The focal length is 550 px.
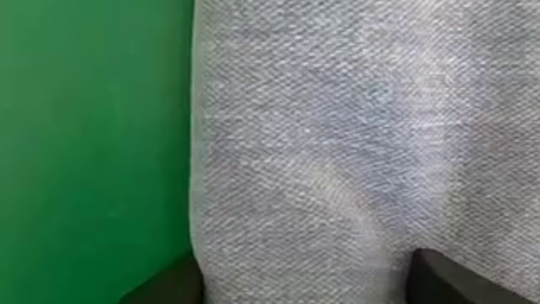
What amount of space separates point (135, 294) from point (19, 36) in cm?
4.8

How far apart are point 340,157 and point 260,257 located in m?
0.023

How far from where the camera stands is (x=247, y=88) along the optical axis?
0.309 feet

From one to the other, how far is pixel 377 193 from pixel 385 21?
0.101 feet

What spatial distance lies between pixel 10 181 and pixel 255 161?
0.042 m

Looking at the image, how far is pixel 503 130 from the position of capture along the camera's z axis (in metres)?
0.108

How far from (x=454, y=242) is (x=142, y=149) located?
62 millimetres

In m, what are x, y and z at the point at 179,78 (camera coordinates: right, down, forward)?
(-0.016, -0.013, 0.100)

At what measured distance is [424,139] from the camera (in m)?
0.104

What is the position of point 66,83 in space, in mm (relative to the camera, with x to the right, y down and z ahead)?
(-35, -12, 95)

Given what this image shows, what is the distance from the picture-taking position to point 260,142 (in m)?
0.094

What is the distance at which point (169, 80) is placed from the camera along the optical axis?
9.9cm

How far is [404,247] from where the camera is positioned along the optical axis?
0.103 metres

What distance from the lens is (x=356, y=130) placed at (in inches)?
3.88

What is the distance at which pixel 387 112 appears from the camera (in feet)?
0.329

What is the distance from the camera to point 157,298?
8.1cm

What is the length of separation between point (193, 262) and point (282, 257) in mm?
16

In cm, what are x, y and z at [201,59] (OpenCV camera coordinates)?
(-1.2, -1.6, 9.5)
